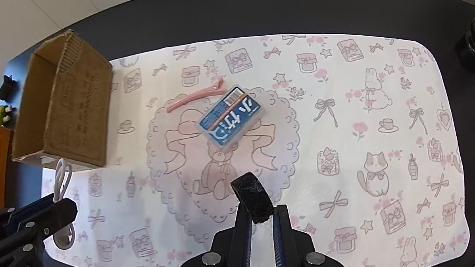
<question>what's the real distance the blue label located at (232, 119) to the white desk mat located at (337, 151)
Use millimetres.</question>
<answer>149 millimetres</answer>
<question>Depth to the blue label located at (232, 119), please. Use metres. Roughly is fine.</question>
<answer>0.31 metres</answer>
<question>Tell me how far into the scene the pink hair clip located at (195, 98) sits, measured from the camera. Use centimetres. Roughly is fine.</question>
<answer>35 centimetres</answer>
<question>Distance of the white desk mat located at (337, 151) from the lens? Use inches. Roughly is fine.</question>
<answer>13 inches</answer>
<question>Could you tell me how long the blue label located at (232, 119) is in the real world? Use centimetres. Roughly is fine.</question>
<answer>7 centimetres</answer>
